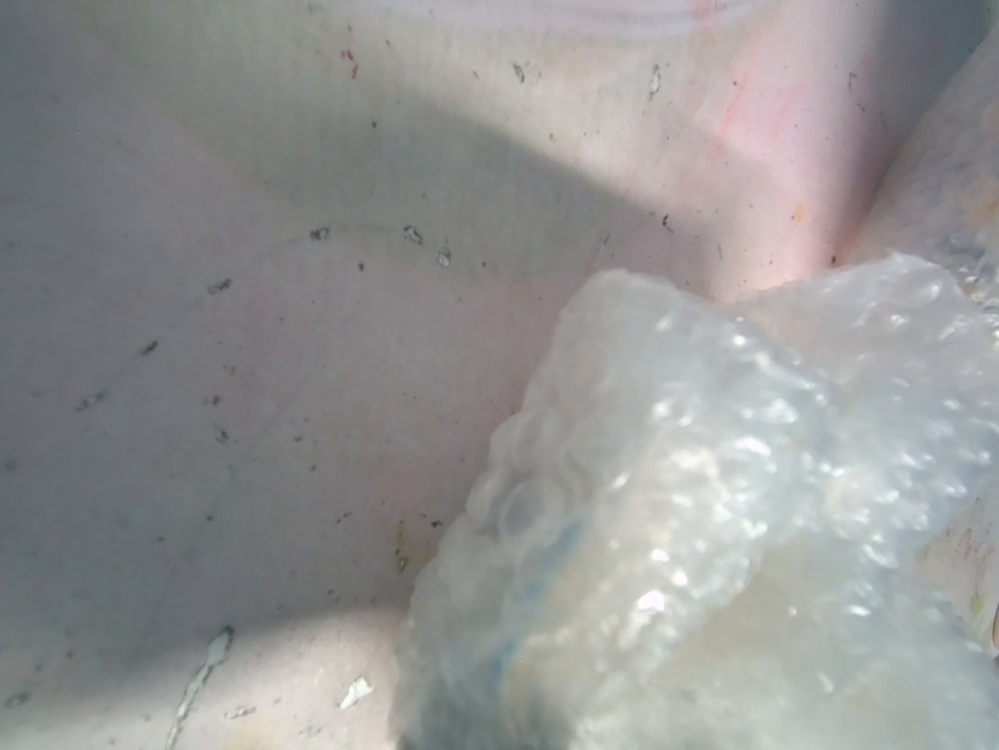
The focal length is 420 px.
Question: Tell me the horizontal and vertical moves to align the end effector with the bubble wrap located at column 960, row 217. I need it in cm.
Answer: right 16.8 centimetres and up 7.4 centimetres

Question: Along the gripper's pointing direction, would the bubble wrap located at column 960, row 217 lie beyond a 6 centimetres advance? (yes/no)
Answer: yes

